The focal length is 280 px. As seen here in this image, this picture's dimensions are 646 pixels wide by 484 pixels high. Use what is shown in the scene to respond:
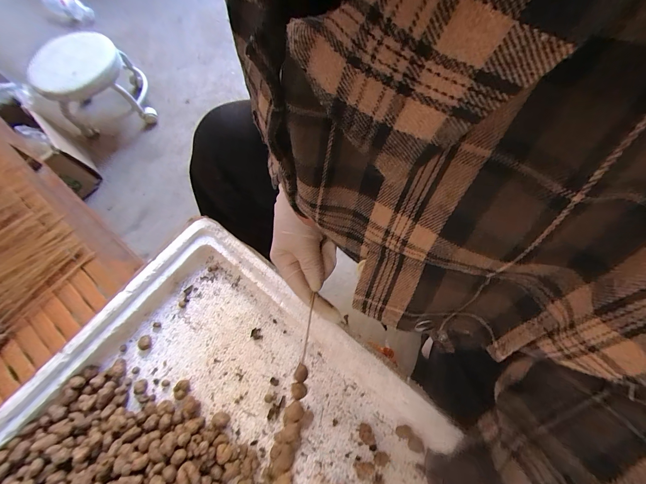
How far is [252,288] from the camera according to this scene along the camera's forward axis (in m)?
0.381

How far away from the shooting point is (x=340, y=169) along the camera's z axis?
0.156 m

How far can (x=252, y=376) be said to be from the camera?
34.4 centimetres

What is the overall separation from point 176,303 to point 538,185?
0.404 meters

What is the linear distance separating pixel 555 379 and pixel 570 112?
0.196 m

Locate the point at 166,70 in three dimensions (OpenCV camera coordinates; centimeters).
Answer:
(-62.1, -68.0, 112.4)

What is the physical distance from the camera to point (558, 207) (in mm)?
99

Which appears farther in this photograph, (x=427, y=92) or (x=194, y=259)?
(x=194, y=259)

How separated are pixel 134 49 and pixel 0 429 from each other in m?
1.368

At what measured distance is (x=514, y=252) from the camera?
120mm

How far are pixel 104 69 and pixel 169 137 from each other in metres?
0.257

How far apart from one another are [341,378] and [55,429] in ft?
1.069

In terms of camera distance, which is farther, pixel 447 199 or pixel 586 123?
pixel 447 199

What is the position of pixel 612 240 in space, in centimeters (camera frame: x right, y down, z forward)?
(10.7, -0.1, 10.5)

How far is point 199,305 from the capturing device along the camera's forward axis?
0.380m

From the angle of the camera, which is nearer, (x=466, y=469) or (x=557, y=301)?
(x=557, y=301)

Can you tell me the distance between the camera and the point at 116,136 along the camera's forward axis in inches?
43.61

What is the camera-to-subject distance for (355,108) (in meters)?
0.095

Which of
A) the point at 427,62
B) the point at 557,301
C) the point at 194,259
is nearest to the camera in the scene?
the point at 427,62

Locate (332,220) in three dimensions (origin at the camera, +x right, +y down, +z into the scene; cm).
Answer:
(0.6, -1.3, 17.9)

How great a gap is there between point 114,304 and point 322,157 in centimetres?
35.1

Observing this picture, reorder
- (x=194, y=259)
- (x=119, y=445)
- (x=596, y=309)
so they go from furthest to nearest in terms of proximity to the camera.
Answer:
(x=194, y=259) → (x=119, y=445) → (x=596, y=309)

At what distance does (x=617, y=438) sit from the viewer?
0.562 feet
